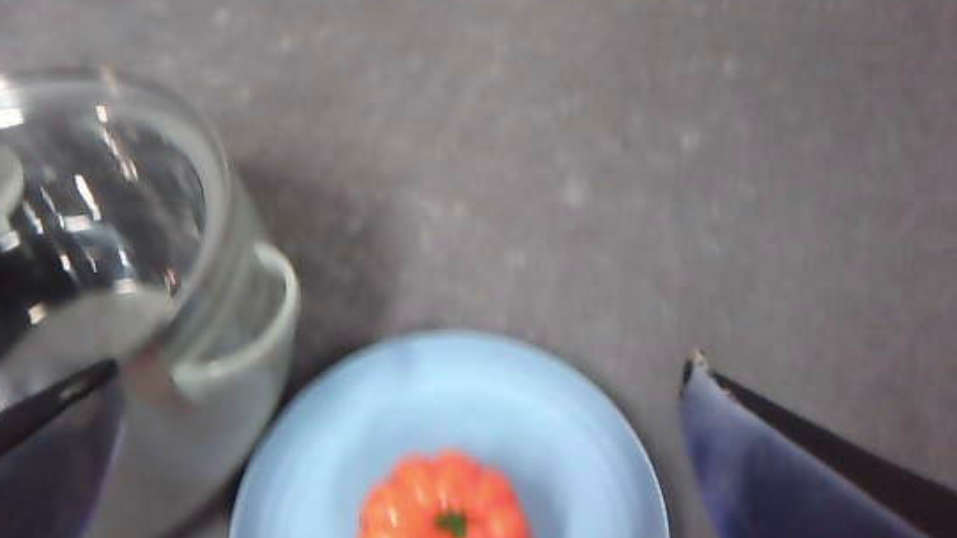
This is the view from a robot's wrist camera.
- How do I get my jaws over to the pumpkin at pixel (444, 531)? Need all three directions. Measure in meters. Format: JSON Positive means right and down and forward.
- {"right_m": 0.02, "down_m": 0.17, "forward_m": 0.15}
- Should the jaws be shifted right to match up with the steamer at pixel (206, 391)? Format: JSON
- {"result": false}
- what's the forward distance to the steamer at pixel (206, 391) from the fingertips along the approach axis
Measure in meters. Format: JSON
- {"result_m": 0.17}
